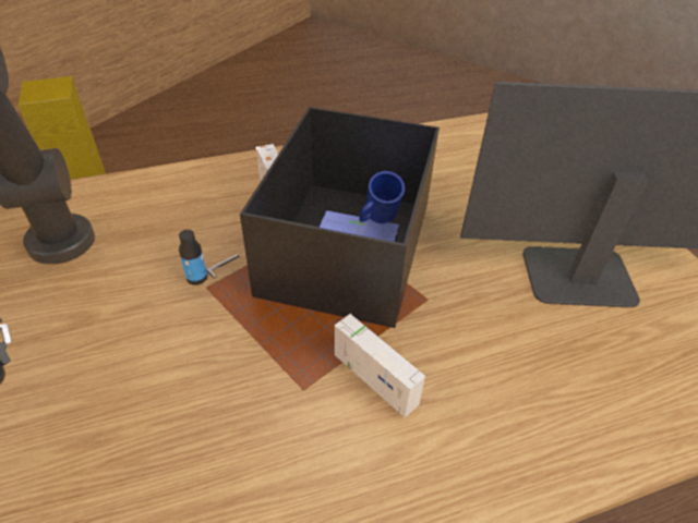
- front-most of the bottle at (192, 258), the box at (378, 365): the box
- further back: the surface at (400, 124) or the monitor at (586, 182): the surface at (400, 124)
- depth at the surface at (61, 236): 116.2 centimetres
